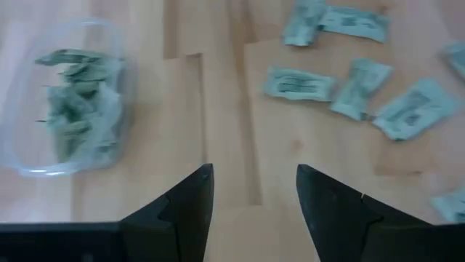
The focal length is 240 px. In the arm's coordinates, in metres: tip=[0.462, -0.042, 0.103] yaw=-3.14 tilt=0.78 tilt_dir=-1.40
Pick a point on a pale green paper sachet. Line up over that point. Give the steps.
Pale green paper sachet: at (425, 105)
Going straight down, the gripper lands at: (265, 200)
Gap right in the image ≈ 0.129 m
Gap up in the image ≈ 0.068 m
Image right, in the arm's axes = (cos(yaw), sin(yaw)) = (cos(-3.14), sin(-3.14)) = (-1.000, -0.002)
Image up, in the arm's axes = (-sin(yaw), cos(yaw)) = (0.002, -1.000)
Move = gap right × image right + gap up × image up = 0.129 × (-1.000, -0.002) + 0.068 × (0.002, -1.000) = (-0.129, -0.068) m
Target = tip + move = (0.462, -0.042) + (-0.129, -0.068) = (0.333, -0.110) m
Length of the move = √((-0.129)² + (-0.068)²) = 0.146 m
Lined up before moving (within 0.02 m)? 0.146 ≥ 0.02, so no
